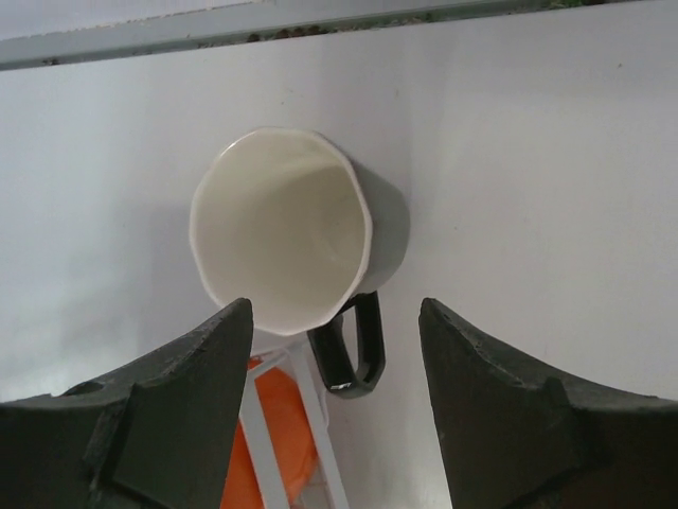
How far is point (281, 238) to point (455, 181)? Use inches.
4.3 inches.
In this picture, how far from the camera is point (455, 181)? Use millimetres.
250 millimetres.
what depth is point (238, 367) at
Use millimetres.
125 millimetres.
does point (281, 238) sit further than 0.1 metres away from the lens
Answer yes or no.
Yes.
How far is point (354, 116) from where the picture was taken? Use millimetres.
270 millimetres.
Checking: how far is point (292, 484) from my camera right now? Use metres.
0.207 metres.
